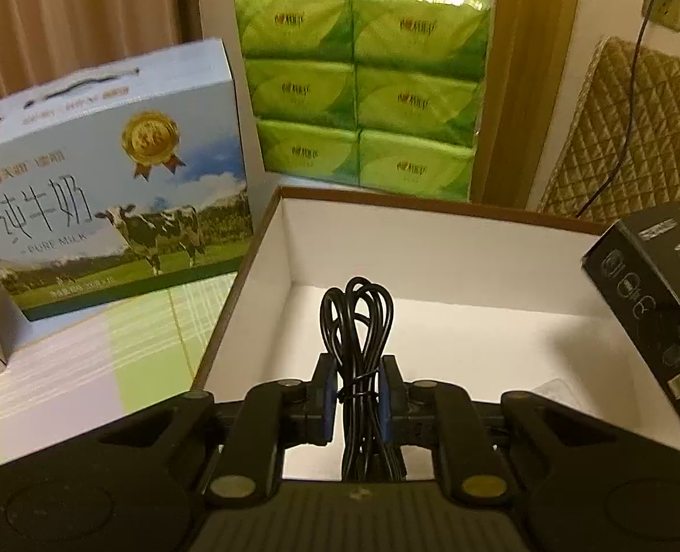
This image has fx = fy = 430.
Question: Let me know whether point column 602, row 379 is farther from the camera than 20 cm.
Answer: Yep.

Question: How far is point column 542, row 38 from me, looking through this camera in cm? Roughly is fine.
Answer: 63

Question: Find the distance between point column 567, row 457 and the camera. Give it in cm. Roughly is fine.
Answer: 6

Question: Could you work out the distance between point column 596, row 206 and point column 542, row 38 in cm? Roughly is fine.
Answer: 34

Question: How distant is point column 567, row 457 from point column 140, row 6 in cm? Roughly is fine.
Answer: 129

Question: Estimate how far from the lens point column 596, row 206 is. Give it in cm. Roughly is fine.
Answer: 72

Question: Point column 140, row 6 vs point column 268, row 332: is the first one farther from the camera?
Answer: Yep.

